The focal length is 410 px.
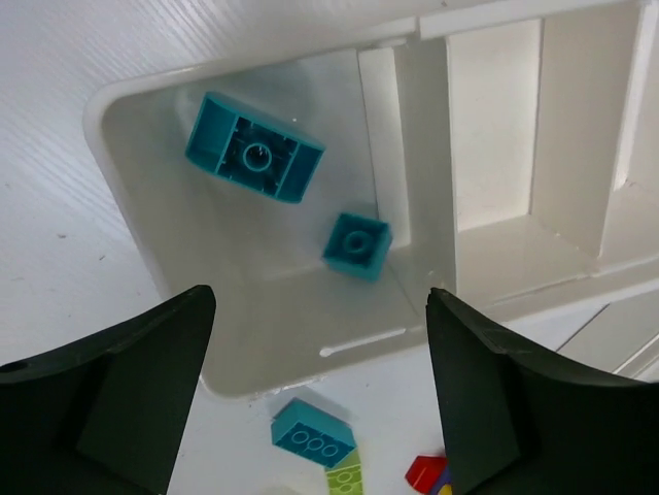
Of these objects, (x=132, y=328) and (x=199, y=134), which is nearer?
(x=132, y=328)

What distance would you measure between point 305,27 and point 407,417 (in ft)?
1.027

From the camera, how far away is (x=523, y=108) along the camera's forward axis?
0.244 metres

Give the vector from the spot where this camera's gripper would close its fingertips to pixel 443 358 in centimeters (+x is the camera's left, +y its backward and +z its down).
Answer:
(-4.1, 2.7, 1.6)

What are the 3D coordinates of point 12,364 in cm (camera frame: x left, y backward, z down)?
(6.1, -7.7, 2.2)

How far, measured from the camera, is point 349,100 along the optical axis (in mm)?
222

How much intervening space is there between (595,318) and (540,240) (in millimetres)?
152

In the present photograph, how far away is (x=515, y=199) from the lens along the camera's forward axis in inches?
10.73

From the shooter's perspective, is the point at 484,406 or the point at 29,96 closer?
the point at 484,406

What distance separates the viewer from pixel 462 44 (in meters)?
0.221

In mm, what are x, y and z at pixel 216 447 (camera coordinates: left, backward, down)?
(92, -329, 160)

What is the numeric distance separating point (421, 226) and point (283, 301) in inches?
3.69

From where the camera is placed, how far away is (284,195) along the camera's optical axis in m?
0.204

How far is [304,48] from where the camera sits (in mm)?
127

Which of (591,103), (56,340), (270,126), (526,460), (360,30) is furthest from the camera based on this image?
(56,340)

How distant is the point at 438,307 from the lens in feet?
0.421

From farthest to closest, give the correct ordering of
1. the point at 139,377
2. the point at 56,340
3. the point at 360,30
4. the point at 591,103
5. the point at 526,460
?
the point at 56,340 → the point at 591,103 → the point at 360,30 → the point at 139,377 → the point at 526,460

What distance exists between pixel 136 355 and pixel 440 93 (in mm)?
157

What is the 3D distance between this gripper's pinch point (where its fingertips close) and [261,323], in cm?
8.7

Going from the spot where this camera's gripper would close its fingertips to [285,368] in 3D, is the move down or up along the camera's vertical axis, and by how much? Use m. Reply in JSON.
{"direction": "down", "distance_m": 0.040}

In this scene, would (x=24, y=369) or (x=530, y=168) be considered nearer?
(x=24, y=369)

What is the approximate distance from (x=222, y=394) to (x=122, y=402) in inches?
3.98

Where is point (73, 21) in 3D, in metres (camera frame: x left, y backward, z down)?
(0.118, -0.185, -0.106)

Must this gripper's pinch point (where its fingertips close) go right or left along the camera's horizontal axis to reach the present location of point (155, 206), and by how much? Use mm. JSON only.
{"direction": "left", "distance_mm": 64}

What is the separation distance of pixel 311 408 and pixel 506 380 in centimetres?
27.2

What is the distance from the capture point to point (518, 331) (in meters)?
0.335

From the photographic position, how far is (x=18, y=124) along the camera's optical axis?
199mm
